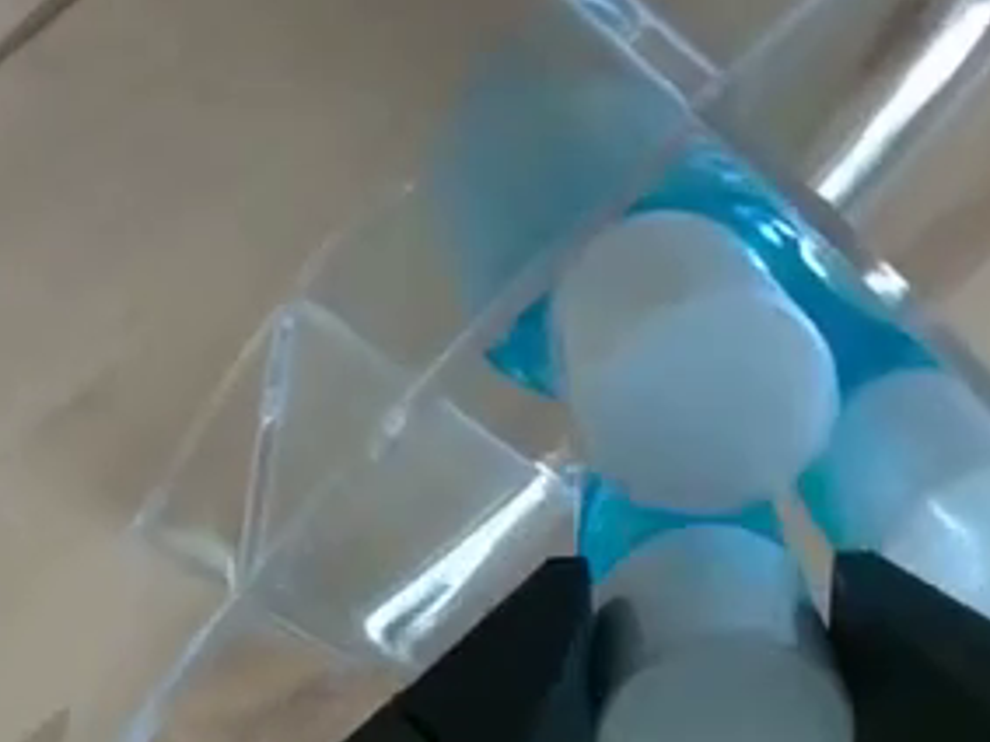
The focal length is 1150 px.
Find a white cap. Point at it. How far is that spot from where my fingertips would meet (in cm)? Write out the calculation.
Where the fingertips would meet: at (734, 615), depth ≈ 10.9 cm
White cap: at (694, 358), depth ≈ 9.9 cm
Forward = object depth − fingertip depth = 9.9 − 10.9 = -1.0 cm
Right of the fingertips ≈ -0.4 cm
Down from the fingertips ≈ -2.4 cm
Total distance = √(forward² + right² + down²) = √((-1.0)² + (-0.4)² + (-2.4)²) = 2.6 cm
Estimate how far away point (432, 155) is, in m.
0.181
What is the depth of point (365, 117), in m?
0.175
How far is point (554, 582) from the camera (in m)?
0.097
